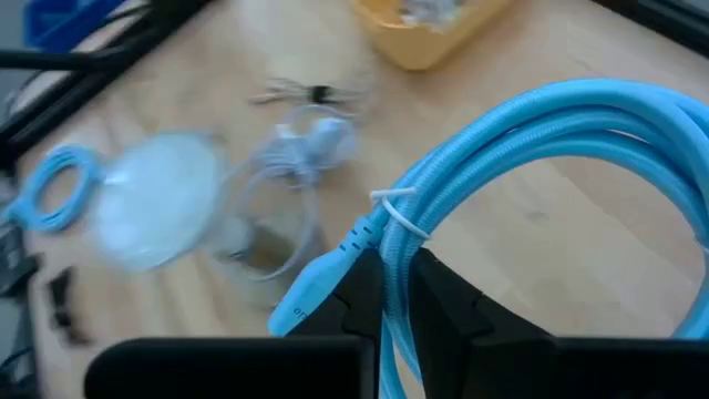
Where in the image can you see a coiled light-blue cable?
(532, 145)

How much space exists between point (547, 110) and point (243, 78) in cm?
46.9

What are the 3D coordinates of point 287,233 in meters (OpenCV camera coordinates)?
(-0.068, 0.031, 0.354)

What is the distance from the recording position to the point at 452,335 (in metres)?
0.063

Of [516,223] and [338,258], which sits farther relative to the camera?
[516,223]

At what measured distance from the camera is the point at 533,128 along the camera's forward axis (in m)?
0.097

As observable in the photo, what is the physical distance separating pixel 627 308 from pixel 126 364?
31.2 centimetres

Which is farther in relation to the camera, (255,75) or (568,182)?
(255,75)

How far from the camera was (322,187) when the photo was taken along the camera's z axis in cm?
37.7

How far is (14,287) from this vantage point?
0.475 meters

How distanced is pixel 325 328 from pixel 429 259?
4.2 centimetres

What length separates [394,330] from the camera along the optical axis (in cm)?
9.8

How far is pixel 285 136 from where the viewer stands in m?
0.417

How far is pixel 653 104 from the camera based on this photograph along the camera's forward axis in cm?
8.9

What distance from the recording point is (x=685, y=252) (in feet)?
0.832

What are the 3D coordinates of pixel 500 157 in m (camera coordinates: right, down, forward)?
(0.039, -0.012, 0.097)

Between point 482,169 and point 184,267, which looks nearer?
point 482,169

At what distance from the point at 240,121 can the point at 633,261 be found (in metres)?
0.430
